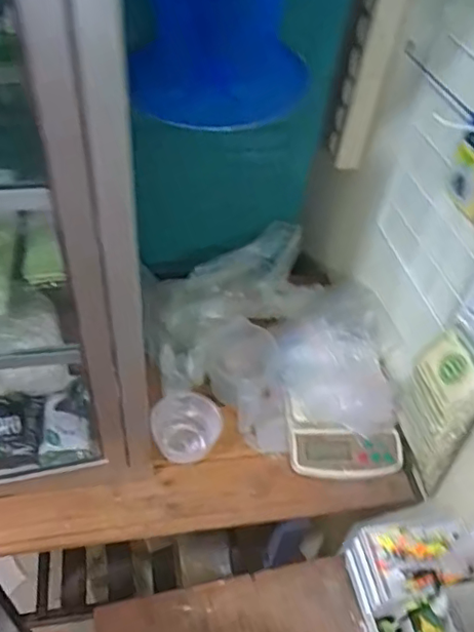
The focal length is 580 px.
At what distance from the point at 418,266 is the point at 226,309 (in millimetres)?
287

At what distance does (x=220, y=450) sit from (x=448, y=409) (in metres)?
0.322

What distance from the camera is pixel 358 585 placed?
758 mm

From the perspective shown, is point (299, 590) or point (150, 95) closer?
point (150, 95)

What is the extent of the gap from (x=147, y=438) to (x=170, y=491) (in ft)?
0.312

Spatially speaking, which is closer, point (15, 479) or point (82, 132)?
point (82, 132)

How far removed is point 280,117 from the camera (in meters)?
0.791

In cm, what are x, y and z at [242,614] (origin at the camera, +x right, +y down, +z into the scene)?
(0.7, 39.5, 76.5)

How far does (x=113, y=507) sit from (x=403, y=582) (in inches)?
15.19

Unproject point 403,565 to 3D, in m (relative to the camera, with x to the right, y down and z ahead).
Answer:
(0.212, 0.318, 0.743)

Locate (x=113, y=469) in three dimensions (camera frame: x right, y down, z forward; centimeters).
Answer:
(-17.0, 21.1, 78.7)

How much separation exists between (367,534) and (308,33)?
62.1 centimetres

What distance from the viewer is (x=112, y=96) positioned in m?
0.438

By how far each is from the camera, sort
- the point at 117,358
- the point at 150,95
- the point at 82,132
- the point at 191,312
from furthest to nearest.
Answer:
the point at 191,312, the point at 150,95, the point at 117,358, the point at 82,132

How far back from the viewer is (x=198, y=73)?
659 mm

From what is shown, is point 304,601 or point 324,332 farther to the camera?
point 324,332

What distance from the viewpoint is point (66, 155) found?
1.617ft

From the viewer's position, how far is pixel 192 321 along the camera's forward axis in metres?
0.903

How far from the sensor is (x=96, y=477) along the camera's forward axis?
2.587 ft

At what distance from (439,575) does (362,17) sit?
2.348 ft

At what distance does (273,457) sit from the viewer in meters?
0.825

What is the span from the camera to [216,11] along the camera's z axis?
552mm

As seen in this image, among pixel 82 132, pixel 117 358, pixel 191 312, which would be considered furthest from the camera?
pixel 191 312
